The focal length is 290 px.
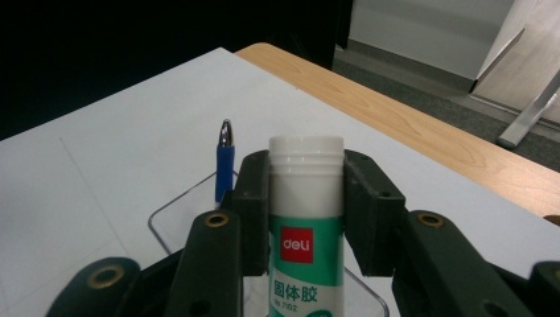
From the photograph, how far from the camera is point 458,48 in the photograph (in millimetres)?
1350

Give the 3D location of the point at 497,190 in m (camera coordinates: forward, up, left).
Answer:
(0.314, -0.036, -0.240)

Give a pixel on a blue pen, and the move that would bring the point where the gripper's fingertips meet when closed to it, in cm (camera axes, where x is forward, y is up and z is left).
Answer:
(225, 161), offset (6.7, 0.4, 4.3)

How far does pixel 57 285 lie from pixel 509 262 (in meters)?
0.39

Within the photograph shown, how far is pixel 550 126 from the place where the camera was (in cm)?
127.0

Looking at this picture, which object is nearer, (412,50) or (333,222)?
(333,222)

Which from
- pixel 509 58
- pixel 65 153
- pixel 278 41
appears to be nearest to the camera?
pixel 65 153

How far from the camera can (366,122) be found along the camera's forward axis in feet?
1.32

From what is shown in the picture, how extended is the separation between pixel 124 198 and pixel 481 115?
1550mm

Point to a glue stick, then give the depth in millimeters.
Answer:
(305, 223), 87 millimeters

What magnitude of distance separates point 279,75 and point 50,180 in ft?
1.16

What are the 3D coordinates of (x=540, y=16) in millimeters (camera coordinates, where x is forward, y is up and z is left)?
(1977, 977, -1804)

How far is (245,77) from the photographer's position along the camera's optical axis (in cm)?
45.9

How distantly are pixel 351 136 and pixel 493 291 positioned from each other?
1.031 ft

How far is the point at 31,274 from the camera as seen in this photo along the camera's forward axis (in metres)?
0.25

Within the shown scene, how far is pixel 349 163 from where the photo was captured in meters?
0.09

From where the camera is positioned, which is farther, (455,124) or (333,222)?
(455,124)

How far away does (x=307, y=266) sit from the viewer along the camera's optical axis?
3.34 inches

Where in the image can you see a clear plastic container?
[173,213]

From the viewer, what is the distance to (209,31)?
0.84 m
